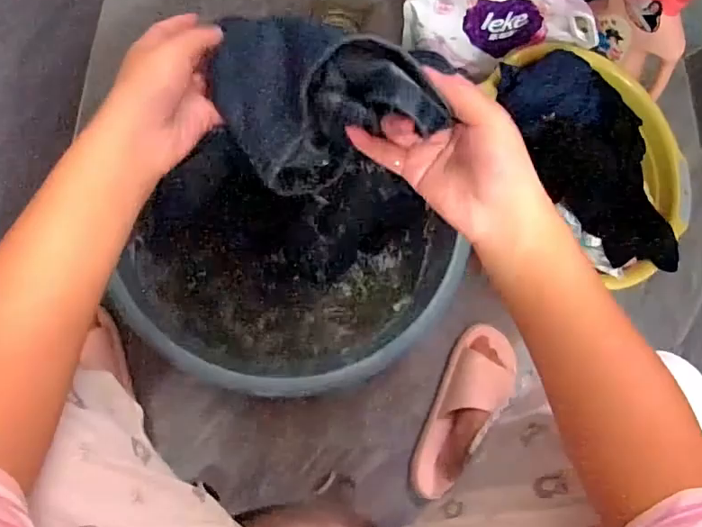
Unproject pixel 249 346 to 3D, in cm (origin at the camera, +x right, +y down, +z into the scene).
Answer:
(-12.5, 10.3, 67.5)

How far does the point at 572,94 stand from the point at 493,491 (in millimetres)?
584

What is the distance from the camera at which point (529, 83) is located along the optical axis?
0.744m

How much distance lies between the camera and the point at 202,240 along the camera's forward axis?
0.685m

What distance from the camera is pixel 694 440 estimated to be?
0.963ft

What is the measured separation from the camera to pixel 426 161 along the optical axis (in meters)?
0.370

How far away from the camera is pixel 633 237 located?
76.0 centimetres

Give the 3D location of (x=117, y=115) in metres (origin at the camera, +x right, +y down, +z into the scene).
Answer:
(-0.133, -0.089, 0.296)

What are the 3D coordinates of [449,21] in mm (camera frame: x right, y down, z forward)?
(157, -366, 779)

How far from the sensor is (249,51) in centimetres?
36.5

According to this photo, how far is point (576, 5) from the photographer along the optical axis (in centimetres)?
68.3

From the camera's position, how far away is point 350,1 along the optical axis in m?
0.858

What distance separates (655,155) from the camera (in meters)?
0.797
